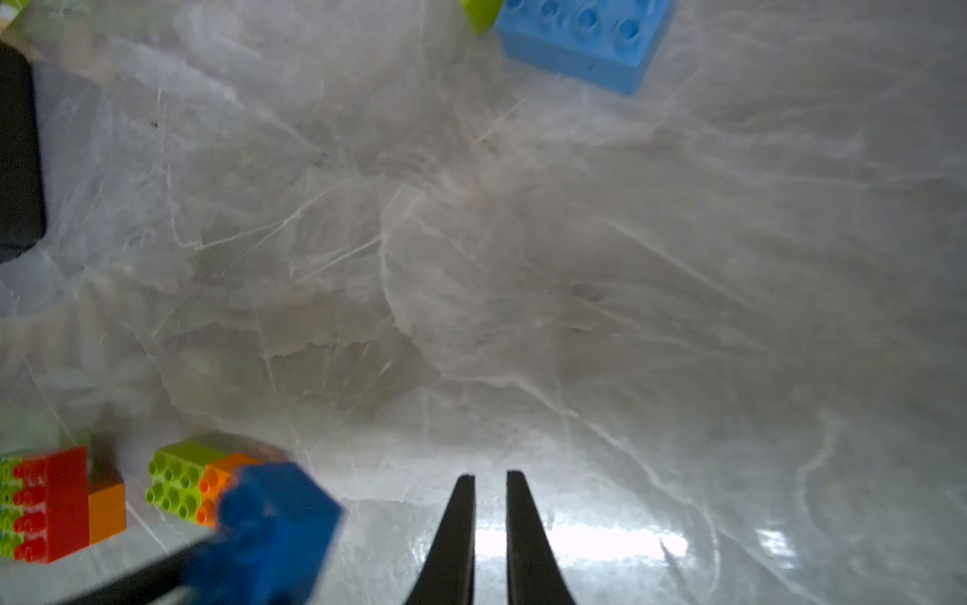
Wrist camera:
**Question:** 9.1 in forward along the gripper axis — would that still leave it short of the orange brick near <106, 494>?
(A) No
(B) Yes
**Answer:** (A) No

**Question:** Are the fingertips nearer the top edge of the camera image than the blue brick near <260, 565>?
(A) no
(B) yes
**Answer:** (B) yes

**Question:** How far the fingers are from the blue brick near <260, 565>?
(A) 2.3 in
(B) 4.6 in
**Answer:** (A) 2.3 in

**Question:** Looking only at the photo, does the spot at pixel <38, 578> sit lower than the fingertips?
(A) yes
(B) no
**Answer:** (A) yes

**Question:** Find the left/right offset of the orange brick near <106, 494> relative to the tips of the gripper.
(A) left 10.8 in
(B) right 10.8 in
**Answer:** (A) left 10.8 in

